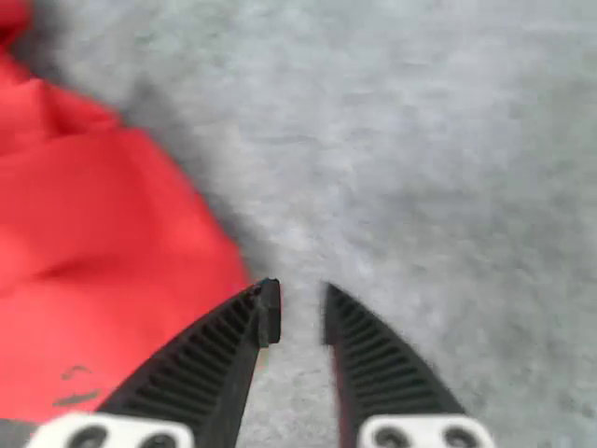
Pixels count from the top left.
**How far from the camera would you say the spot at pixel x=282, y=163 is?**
around 18 centimeters

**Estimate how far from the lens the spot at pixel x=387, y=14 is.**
around 17 centimeters

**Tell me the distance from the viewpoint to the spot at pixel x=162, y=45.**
around 17 centimeters

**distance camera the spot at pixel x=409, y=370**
around 9 centimeters

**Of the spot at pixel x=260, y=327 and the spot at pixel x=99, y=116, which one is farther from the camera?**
the spot at pixel x=99, y=116

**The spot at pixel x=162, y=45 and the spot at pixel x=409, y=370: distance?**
around 15 centimeters

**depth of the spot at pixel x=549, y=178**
around 19 centimeters

